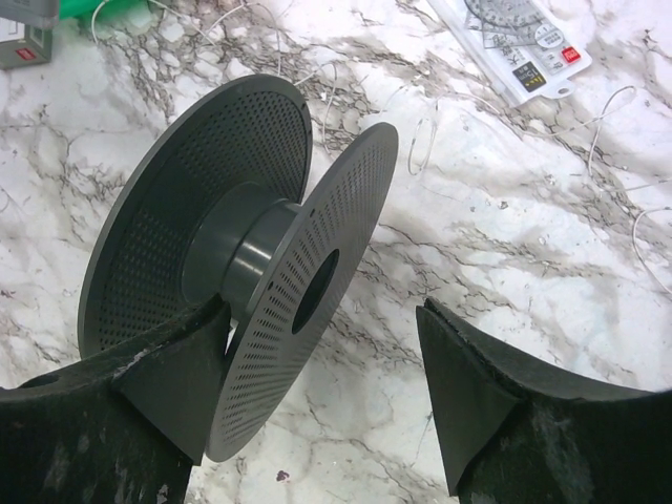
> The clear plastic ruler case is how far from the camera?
about 0.361m
